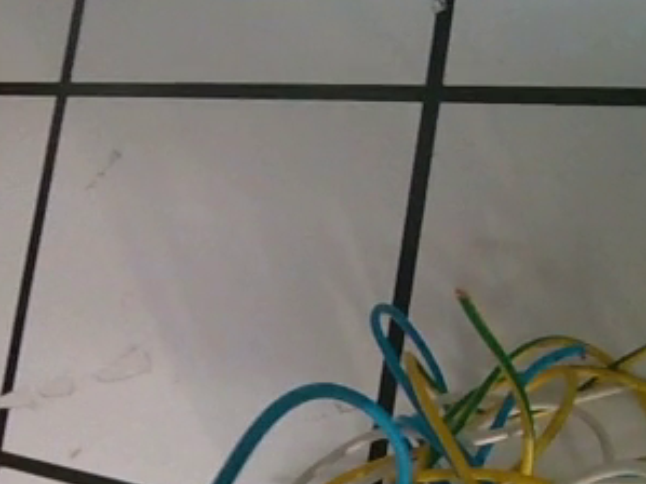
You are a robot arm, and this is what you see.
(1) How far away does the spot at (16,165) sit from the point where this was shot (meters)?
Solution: It's 0.23 m away.
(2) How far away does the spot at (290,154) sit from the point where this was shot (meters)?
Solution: It's 0.20 m away.
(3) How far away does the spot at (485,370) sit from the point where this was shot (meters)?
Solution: It's 0.18 m away.
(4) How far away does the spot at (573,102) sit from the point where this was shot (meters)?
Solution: It's 0.19 m away.
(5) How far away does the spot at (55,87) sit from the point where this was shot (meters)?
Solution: It's 0.23 m away.
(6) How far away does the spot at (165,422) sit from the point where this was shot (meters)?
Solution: It's 0.20 m away.
